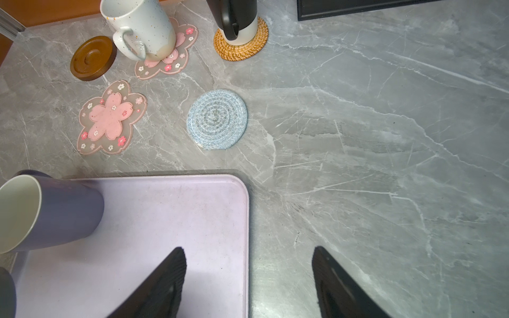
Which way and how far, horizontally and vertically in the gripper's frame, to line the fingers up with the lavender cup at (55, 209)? It's 24.1 cm left and 7.2 cm down in the gripper's frame.
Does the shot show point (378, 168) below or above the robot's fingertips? Point (378, 168) appears above the robot's fingertips in the shot.
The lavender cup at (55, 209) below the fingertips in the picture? No.
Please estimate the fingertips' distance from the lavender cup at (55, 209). 27.5 cm, roughly.
